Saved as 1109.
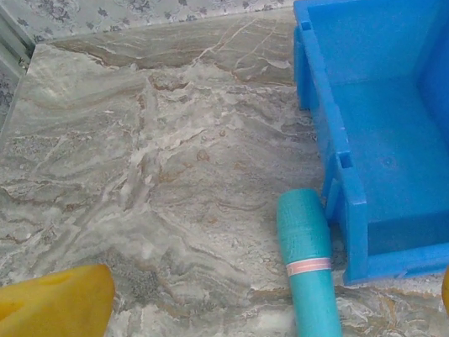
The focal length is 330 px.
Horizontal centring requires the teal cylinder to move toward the left.
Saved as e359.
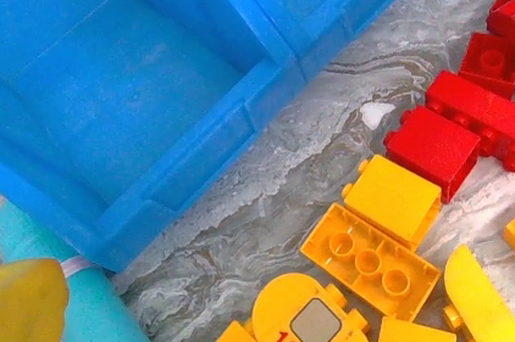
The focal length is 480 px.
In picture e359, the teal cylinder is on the left.
